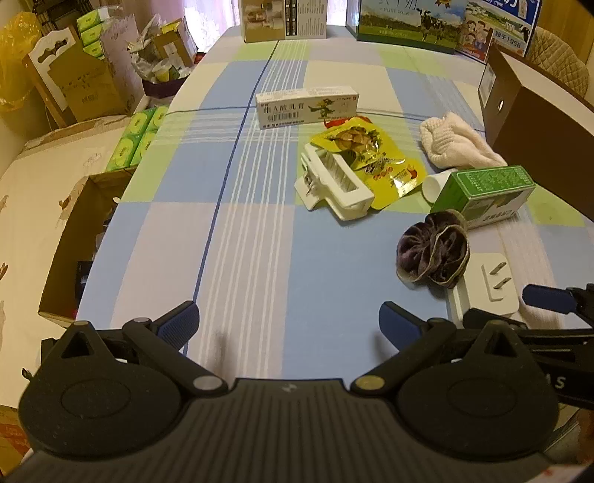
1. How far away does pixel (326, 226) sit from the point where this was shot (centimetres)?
24.2 centimetres
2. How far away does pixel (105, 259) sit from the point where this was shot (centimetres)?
22.7 centimetres
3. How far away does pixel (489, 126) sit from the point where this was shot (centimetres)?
31.3 centimetres
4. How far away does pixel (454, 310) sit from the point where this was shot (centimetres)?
18.3 centimetres
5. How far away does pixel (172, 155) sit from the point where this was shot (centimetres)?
30.3 centimetres
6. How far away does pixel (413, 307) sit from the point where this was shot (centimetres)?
19.8 centimetres
